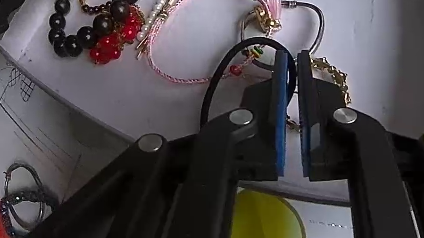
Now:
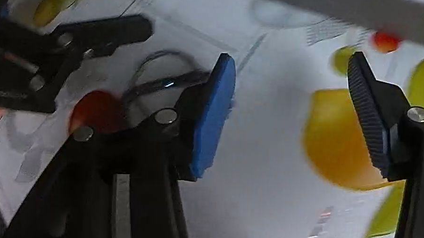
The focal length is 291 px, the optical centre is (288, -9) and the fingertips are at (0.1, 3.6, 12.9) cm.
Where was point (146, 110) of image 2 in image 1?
[17, 219]
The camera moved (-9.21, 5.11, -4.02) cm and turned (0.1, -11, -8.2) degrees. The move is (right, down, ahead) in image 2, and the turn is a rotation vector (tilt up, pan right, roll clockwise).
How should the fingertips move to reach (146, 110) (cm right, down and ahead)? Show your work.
Match in image 1: (17, 219)
Lens distortion: too large to triangulate
Depth ≈ 14.7 cm
Right of the camera ≈ -8.4 cm
Down from the camera ≈ 7.1 cm
From the fingertips = (right, down, depth) − fingertips = (-8.4, 7.1, 14.7) − (0.1, 3.6, 12.9) = (-8.5, 3.5, 1.8) cm
Between the fingers? no
